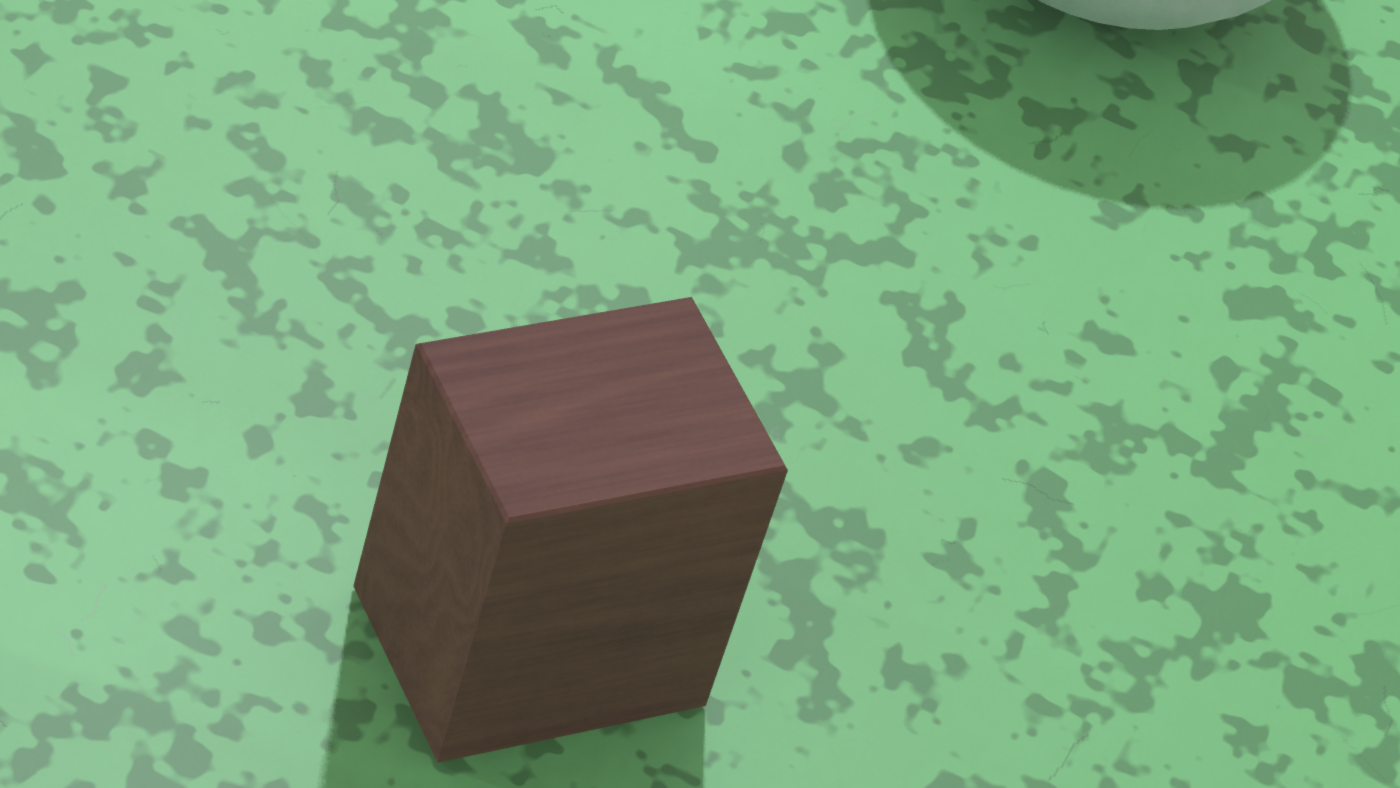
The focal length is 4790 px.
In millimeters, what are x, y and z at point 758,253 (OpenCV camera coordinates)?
(10, -23, 790)

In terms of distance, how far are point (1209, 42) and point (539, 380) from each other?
21.2cm

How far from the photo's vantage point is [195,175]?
0.77 m

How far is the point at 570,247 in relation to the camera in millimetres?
781

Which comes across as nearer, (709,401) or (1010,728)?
(709,401)

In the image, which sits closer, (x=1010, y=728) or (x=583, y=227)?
(x=1010, y=728)

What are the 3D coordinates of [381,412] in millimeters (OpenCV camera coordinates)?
(-50, 3, 747)

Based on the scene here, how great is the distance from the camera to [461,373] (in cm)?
68.0

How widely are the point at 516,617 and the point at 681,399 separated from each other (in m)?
0.04

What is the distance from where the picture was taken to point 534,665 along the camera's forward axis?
69.3cm

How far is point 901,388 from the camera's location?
0.78 m

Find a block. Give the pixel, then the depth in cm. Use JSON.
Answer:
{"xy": [565, 526], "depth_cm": 67.0}

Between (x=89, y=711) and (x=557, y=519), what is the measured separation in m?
0.08

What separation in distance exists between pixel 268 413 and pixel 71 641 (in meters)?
0.06

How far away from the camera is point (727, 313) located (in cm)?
77.9

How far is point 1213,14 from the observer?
2.714 ft

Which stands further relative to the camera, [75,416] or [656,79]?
[656,79]

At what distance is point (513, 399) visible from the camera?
26.73 inches
